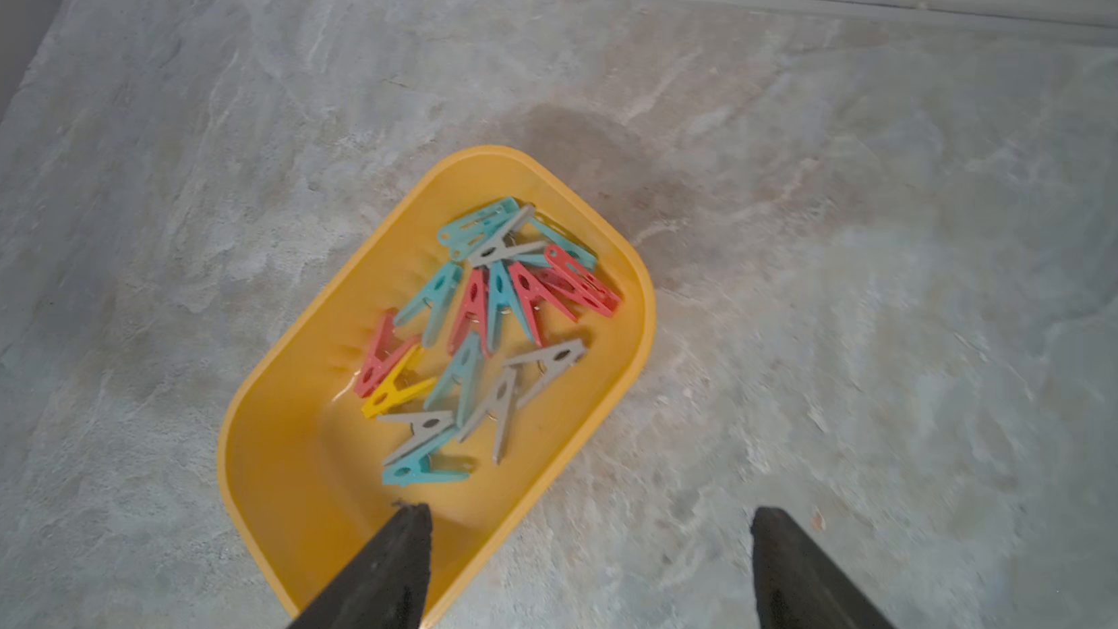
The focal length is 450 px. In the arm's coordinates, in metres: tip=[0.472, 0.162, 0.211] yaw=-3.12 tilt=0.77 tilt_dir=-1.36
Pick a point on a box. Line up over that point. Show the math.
Box: pixel (289, 467)
Where the gripper would land: (650, 448)
Error right in the image: about -0.233 m
Error up in the image: about -0.014 m
Image right, in the arm's axes = (cos(yaw), sin(yaw)) = (cos(-3.12), sin(-3.12)) = (-1.000, -0.022)
Image up, in the arm's axes = (-sin(yaw), cos(yaw)) = (0.022, -1.000)
Move = error right * image right + error up * image up = -0.233 * (-1.000, -0.022) + (-0.014) * (0.022, -1.000) = (0.233, 0.019) m
New position = tip + move = (0.472, 0.162) + (0.233, 0.019) = (0.705, 0.181) m
Distance to move = sqrt(0.233^2 + 0.019^2) = 0.234 m
Lined up before the move (within 0.02 m)? 0.234 >= 0.02, so no
